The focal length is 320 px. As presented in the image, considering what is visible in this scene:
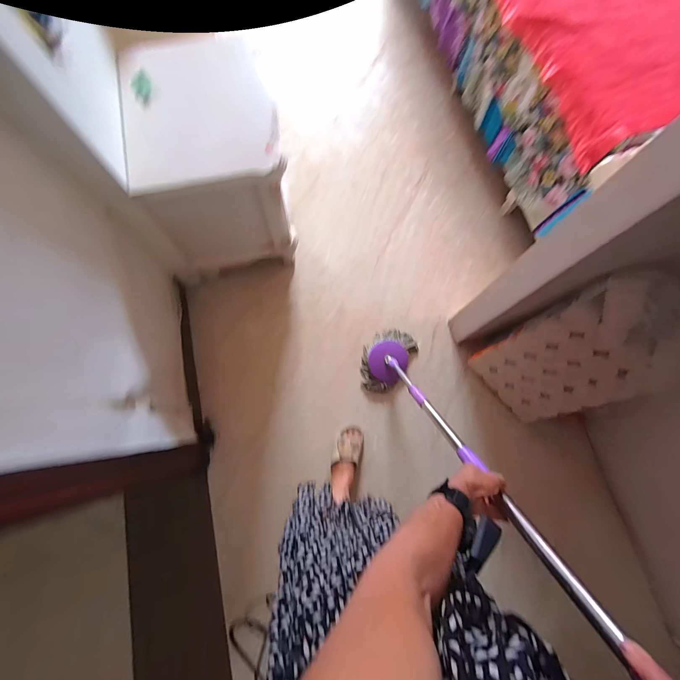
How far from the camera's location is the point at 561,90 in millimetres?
990

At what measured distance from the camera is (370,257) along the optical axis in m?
1.40

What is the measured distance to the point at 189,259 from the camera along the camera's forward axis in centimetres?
110.8

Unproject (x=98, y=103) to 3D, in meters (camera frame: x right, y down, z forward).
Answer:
(-0.568, -0.556, 0.748)

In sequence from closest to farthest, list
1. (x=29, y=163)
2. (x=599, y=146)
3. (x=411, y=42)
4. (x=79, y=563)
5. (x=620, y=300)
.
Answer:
1. (x=29, y=163)
2. (x=620, y=300)
3. (x=599, y=146)
4. (x=79, y=563)
5. (x=411, y=42)

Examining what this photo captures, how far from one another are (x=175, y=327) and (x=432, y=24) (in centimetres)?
182.0

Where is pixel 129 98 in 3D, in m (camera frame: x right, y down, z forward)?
(-0.570, -0.653, 0.861)

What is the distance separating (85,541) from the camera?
1.16 meters

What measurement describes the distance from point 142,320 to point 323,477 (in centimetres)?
76.7

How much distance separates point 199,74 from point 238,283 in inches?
24.59

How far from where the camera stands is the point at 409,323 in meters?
1.29

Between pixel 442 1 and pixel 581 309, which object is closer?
pixel 581 309

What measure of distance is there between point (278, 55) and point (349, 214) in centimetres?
99.4

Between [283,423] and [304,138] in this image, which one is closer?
[283,423]

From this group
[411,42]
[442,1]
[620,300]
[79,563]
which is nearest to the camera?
[620,300]

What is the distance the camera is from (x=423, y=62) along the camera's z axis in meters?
1.61

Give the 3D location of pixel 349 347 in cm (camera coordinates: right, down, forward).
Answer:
(3.9, 3.1, 126.8)

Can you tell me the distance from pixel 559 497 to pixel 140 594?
1482mm

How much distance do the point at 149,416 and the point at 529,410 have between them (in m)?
1.19

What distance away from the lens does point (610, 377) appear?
2.874ft

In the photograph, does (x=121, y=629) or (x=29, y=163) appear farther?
(x=121, y=629)

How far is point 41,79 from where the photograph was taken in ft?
1.88

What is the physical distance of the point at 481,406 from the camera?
3.916ft
